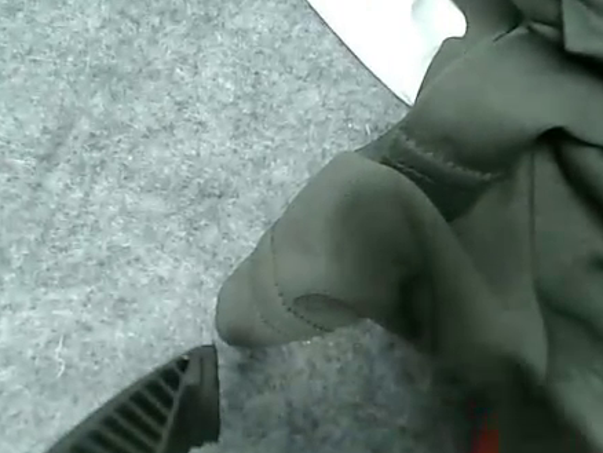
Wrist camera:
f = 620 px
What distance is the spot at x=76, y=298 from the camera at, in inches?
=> Close to 5.9 in.
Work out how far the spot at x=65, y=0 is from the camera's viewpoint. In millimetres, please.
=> About 176 mm.
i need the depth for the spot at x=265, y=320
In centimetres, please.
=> It's about 13.6 cm away.
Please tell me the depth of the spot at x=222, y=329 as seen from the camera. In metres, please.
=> That's 0.147 m.
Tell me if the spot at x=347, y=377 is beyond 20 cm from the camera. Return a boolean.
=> False
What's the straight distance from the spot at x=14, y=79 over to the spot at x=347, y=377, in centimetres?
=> About 11.9 cm, straight-line.
